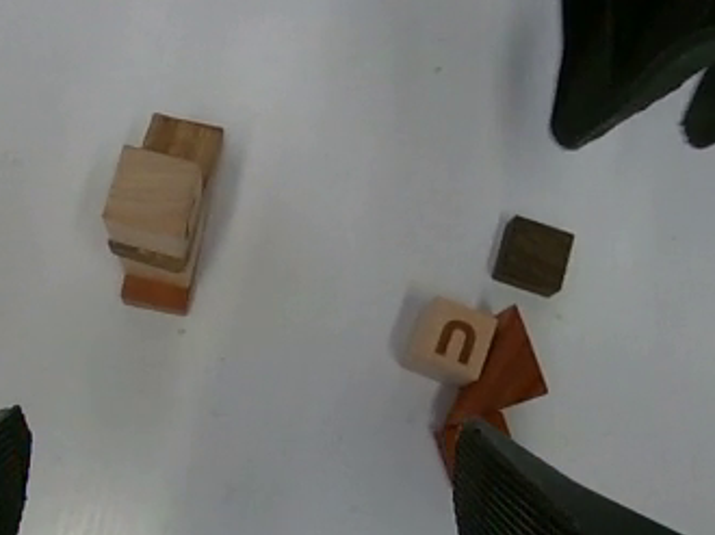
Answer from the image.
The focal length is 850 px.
The distance from the camera to the plain tan cube seen at (x=453, y=336) is 0.370 m.
The depth of the dark brown cube seen at (x=536, y=250) is 0.396 m.
A grasp on the dark brown cube seen at (x=536, y=250) requires a jaw opening of about 0.031 m.
The real width of the plain tan cube seen at (x=453, y=336) is roughly 0.033 m.
